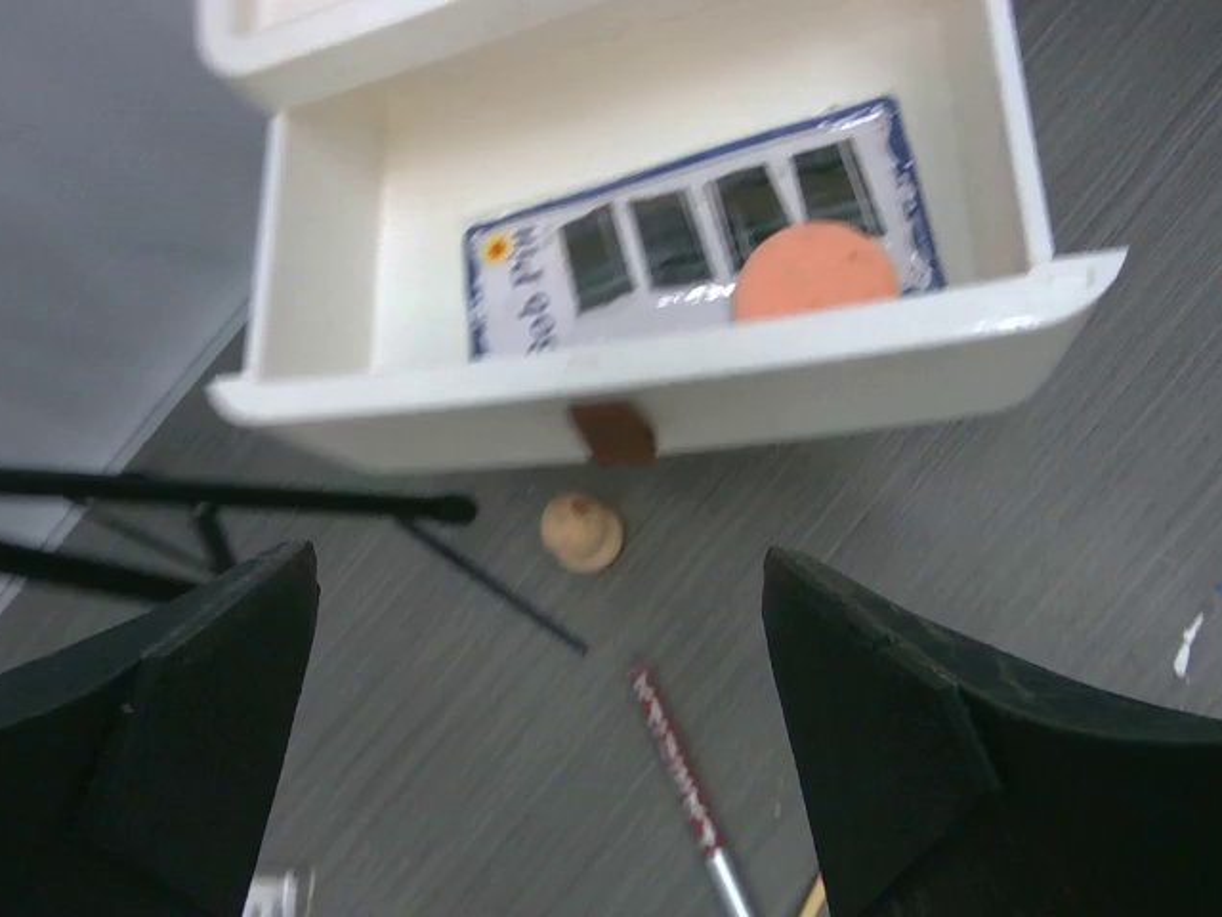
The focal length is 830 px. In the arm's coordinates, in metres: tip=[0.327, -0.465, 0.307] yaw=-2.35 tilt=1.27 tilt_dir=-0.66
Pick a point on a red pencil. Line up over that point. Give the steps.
Red pencil: pixel (680, 753)
Where the gripper would land: (754, 701)
Gap right in the picture ≈ -0.036 m
Gap up in the picture ≈ -0.023 m
Picture right, in the arm's axes = (cos(yaw), sin(yaw)) = (cos(-2.35), sin(-2.35)) = (-0.703, -0.711)
Picture up, in the arm's axes = (-sin(yaw), cos(yaw)) = (0.711, -0.703)
Move = gap right * picture right + gap up * picture up = -0.036 * (-0.703, -0.711) + (-0.023) * (0.711, -0.703) = (0.009, 0.042) m
Goal = tip + move = (0.327, -0.465) + (0.009, 0.042) = (0.336, -0.423) m
Distance to move = sqrt(0.009^2 + 0.042^2) = 0.043 m
Lined up already (within 0.02 m)? 0.043 >= 0.02, so no
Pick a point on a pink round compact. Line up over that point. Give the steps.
Pink round compact: pixel (816, 274)
Where the gripper would land: (754, 701)
Gap right in the picture ≈ 0.054 m
Gap up in the picture ≈ 0.120 m
Picture right, in the arm's axes = (cos(yaw), sin(yaw)) = (cos(-2.35), sin(-2.35)) = (-0.703, -0.711)
Picture up, in the arm's axes = (-sin(yaw), cos(yaw)) = (0.711, -0.703)
Move = gap right * picture right + gap up * picture up = 0.054 * (-0.703, -0.711) + 0.120 * (0.711, -0.703) = (0.047, -0.123) m
Goal = tip + move = (0.327, -0.465) + (0.047, -0.123) = (0.374, -0.588) m
Distance to move = sqrt(0.047^2 + (-0.123)^2) = 0.132 m
Lined up already (within 0.02 m)? 0.132 >= 0.02, so no
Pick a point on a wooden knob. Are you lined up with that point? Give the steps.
Wooden knob: pixel (581, 532)
Where the gripper would land: (754, 701)
Gap right in the picture ≈ -0.070 m
Gap up in the picture ≈ 0.080 m
Picture right, in the arm's axes = (cos(yaw), sin(yaw)) = (cos(-2.35), sin(-2.35)) = (-0.703, -0.711)
Picture up, in the arm's axes = (-sin(yaw), cos(yaw)) = (0.711, -0.703)
Move = gap right * picture right + gap up * picture up = -0.070 * (-0.703, -0.711) + 0.080 * (0.711, -0.703) = (0.106, -0.006) m
Goal = tip + move = (0.327, -0.465) + (0.106, -0.006) = (0.433, -0.471) m
Distance to move = sqrt(0.106^2 + (-0.006)^2) = 0.106 m
Lined up (within 0.02 m)? 0.106 >= 0.02, so no
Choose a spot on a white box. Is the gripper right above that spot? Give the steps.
White box: pixel (316, 304)
Where the gripper would land: (754, 701)
Gap right in the picture ≈ -0.122 m
Gap up in the picture ≈ 0.130 m
Picture right, in the arm's axes = (cos(yaw), sin(yaw)) = (cos(-2.35), sin(-2.35)) = (-0.703, -0.711)
Picture up, in the arm's axes = (-sin(yaw), cos(yaw)) = (0.711, -0.703)
Move = gap right * picture right + gap up * picture up = -0.122 * (-0.703, -0.711) + 0.130 * (0.711, -0.703) = (0.178, -0.005) m
Goal = tip + move = (0.327, -0.465) + (0.178, -0.005) = (0.505, -0.470) m
Distance to move = sqrt(0.178^2 + (-0.005)^2) = 0.178 m
Lined up (within 0.02 m)? 0.178 >= 0.02, so no
